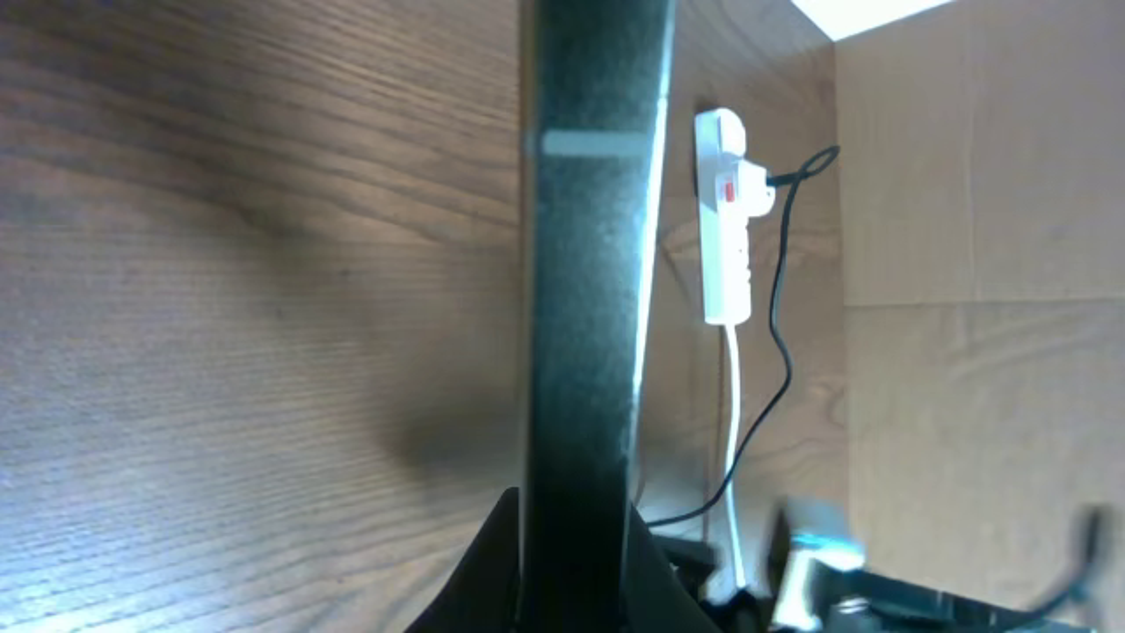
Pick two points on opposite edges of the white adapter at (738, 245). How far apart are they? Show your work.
True size ≈ 20.2 cm
Edges: (731, 112), (743, 321)
Size in the image = √((743 - 731)² + (321 - 112)²) = 209 px
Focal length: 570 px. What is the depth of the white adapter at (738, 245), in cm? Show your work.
Depth = focal length · true size / size in the image = 570 · 20.2 / 209 = 55.1 cm
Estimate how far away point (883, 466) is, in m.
0.857
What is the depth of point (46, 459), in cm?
20.3
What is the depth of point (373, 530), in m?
0.297
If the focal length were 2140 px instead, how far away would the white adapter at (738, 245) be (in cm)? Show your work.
Depth = focal length · true size / size in the image = 2140 · 20.2 / 209 = 206.8 cm
